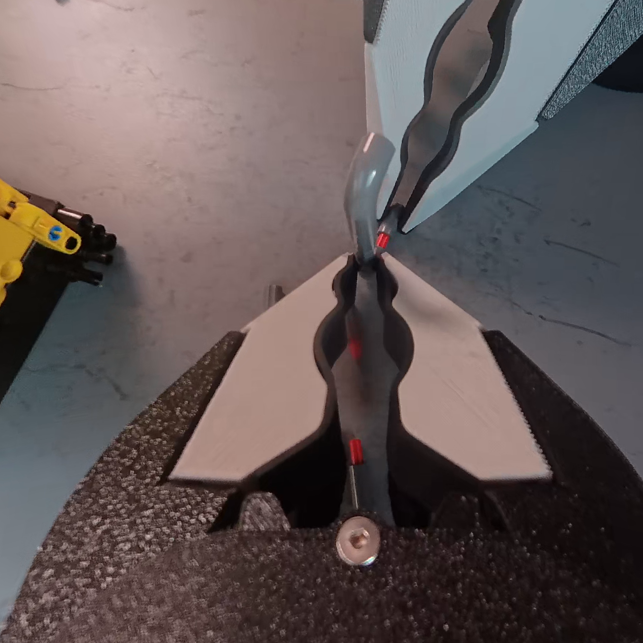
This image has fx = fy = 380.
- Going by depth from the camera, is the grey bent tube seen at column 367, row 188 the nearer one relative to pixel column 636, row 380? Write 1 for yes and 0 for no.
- 1
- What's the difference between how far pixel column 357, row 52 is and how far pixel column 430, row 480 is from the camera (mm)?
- 115 mm
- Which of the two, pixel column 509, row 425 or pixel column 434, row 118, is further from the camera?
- pixel column 434, row 118
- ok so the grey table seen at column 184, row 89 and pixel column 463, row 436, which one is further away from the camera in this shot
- the grey table seen at column 184, row 89
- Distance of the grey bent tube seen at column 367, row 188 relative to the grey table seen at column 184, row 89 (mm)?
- 142 mm
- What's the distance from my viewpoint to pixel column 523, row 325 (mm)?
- 157 mm
